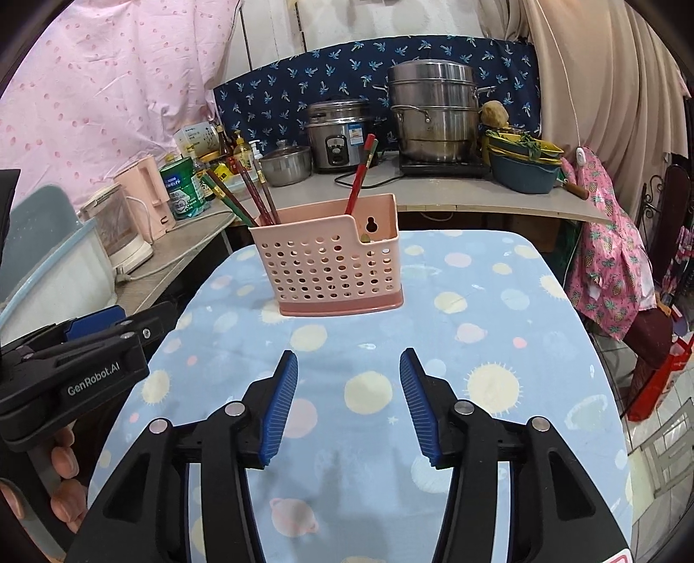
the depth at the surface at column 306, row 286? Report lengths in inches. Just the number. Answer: 14.3
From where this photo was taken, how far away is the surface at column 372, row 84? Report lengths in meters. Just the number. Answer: 0.847
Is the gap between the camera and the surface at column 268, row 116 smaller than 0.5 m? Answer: No
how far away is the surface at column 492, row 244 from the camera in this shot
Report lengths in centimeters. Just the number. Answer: 46.5
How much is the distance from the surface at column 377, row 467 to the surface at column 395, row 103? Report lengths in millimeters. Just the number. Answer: 861
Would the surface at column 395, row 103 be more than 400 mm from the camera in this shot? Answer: Yes
